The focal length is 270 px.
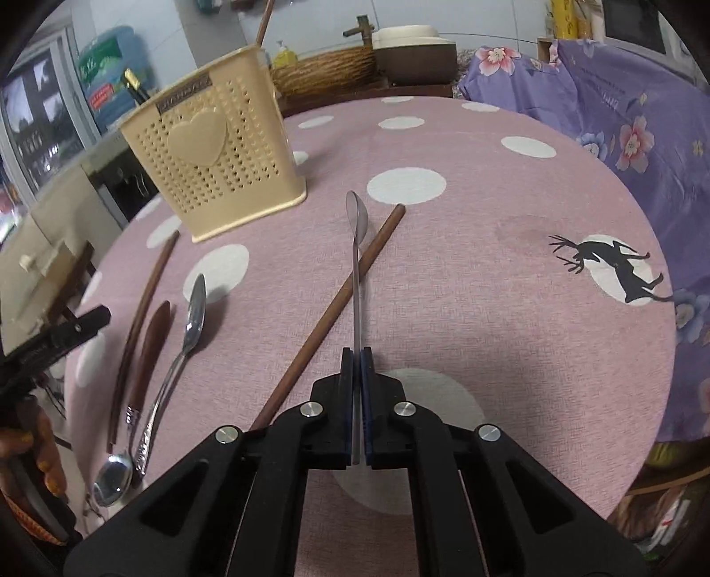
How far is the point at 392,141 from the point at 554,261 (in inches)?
9.77

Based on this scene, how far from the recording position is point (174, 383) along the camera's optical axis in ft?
0.474

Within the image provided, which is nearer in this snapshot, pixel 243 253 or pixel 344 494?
pixel 344 494

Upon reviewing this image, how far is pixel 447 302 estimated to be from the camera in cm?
14.4

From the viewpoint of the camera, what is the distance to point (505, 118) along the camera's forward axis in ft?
1.062

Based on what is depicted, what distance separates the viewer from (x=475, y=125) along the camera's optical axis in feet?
1.021

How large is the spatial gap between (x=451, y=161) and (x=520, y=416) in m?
0.241

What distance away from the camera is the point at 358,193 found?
0.236 meters

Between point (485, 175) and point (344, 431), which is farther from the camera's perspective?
point (485, 175)

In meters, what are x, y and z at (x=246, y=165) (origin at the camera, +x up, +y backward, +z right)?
(0.105, -0.207, -0.094)

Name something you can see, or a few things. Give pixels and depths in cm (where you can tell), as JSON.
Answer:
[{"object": "wooden-handled spoon", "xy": [147, 355], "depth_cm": 15.4}, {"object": "clear plastic spoon", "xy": [356, 218]}, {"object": "cream utensil holder", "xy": [213, 160], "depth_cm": 19.4}, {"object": "purple flowered cloth", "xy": [621, 111]}, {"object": "metal spoon", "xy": [193, 324], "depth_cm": 15.3}, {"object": "single chopstick", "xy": [337, 306], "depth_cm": 15.7}]

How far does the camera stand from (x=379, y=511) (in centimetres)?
8.3

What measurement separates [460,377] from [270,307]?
0.121m

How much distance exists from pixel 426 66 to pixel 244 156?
63.3 centimetres

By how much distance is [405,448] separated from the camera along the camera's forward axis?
0.214 ft

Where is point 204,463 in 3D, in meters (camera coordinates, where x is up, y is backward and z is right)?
(-0.046, -0.052, -0.040)

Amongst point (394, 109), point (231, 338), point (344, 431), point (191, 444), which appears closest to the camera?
point (344, 431)

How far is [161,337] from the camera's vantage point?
0.170m
